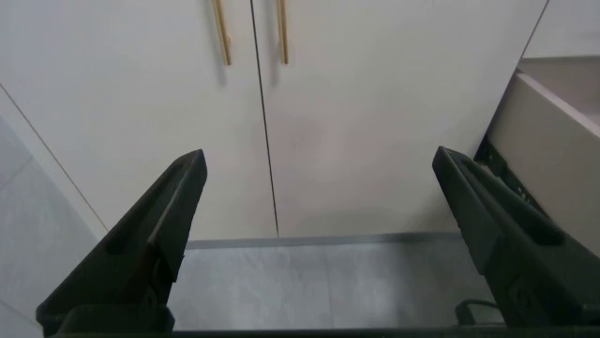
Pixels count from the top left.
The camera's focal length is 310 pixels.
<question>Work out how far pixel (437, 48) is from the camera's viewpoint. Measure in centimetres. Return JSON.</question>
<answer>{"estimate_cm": 45.6}</answer>
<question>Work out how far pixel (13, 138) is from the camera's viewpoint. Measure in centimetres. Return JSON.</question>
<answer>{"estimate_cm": 50.7}</answer>
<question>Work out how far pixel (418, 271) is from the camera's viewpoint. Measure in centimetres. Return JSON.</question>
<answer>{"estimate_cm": 80.3}</answer>
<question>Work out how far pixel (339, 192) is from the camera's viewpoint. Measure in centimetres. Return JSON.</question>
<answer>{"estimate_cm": 66.2}</answer>
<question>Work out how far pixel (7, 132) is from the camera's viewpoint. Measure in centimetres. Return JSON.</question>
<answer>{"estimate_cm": 49.6}</answer>
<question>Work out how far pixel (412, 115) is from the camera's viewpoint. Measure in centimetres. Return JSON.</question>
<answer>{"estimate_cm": 53.6}</answer>
